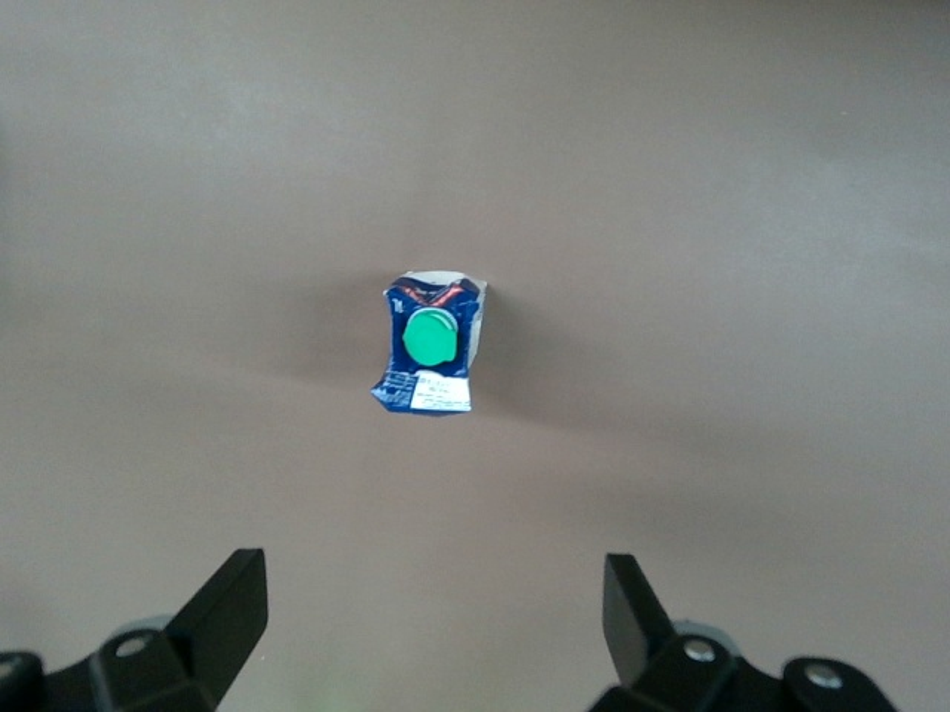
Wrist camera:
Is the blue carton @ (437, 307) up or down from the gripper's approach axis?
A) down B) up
B)
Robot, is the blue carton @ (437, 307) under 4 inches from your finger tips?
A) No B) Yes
A)
